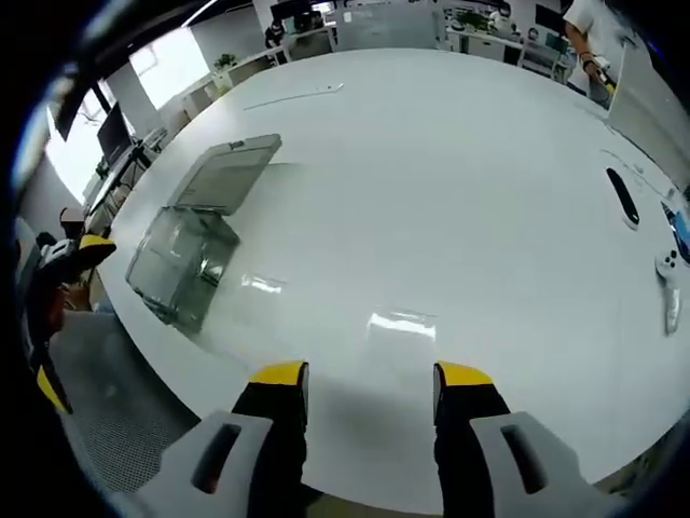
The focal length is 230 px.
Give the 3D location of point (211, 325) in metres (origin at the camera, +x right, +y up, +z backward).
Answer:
(-0.146, -0.060, -0.179)

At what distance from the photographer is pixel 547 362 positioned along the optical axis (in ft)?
0.394

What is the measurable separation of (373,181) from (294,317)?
15.4 cm

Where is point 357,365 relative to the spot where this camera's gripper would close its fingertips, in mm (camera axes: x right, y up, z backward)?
(-15, -16, -21)

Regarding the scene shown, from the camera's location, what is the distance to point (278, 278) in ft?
0.625

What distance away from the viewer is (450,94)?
32.2 cm

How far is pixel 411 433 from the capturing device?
120 millimetres

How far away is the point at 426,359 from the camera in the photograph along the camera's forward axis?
143 mm

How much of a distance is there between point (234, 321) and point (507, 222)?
26.7 cm

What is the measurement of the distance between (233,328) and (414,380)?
15.7 cm

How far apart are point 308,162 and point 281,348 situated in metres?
0.219

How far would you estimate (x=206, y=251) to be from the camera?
173 millimetres

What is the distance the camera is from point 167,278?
0.155 m

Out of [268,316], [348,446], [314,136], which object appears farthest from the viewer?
[314,136]

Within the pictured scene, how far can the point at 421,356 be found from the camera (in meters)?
0.144

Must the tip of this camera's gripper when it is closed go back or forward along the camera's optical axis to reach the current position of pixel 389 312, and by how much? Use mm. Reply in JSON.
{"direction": "forward", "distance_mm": 35}

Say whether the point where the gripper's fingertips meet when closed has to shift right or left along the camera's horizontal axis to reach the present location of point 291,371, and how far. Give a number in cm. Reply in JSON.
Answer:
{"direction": "left", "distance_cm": 4.2}

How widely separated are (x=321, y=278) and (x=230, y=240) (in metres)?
0.110

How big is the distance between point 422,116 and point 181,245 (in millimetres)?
357

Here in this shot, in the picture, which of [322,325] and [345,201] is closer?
[322,325]

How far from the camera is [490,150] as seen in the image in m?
0.230

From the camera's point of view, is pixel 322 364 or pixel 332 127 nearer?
pixel 322 364

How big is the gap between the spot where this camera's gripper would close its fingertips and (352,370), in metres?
0.033

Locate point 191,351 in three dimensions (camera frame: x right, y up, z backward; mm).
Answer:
(-173, -89, -169)

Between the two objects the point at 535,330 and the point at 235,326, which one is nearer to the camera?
the point at 535,330

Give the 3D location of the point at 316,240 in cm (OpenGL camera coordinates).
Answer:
(-4.2, 2.1, -20.3)

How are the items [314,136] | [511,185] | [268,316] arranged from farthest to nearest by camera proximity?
1. [314,136]
2. [511,185]
3. [268,316]
